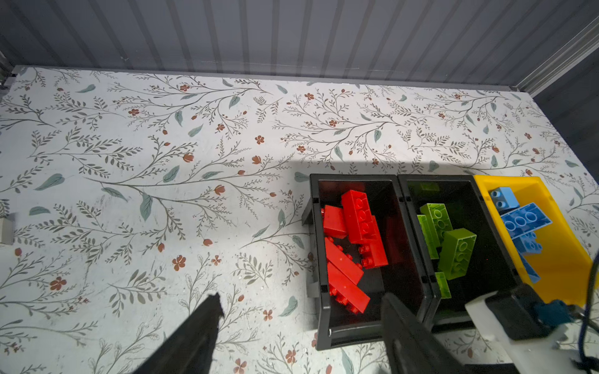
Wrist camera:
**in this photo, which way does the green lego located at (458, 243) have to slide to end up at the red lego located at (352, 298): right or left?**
Left

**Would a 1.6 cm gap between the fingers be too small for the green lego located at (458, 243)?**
Yes

